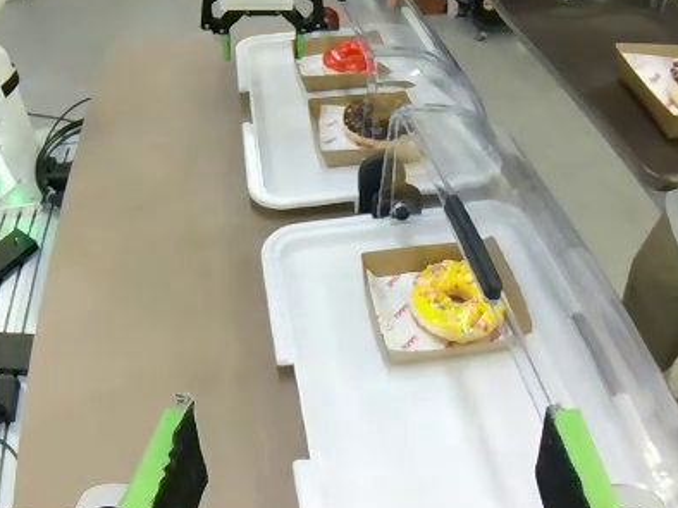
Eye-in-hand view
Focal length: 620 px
> Assess if pixel (64, 314) is at a larger distance from the camera than pixel (477, 410). (yes/no)
Yes.
> So how far away from us is pixel (345, 503) in this picture? Reply in plain English.
Measured from the camera, pixel (345, 503) is 475 millimetres away.
> In this picture, how far from the camera is pixel (494, 52)? Reply in plain English.
Relative to the camera, pixel (494, 52) sits at a depth of 2906 millimetres.
> Pixel (357, 47) is it farther from camera than pixel (11, 352)? (yes/no)
Yes.
> So is pixel (456, 143) further from the camera than 400 millimetres, would you say? (yes/no)
Yes.
> Find the distance between pixel (11, 352) and pixel (357, 47). Reply in plain English.
The vector from pixel (11, 352) to pixel (357, 47) has a length of 687 millimetres.
> What's the distance between pixel (345, 503) and pixel (456, 143)? Reply in plain English.
In the real scene, pixel (345, 503) and pixel (456, 143) are separated by 323 millimetres, point to point.
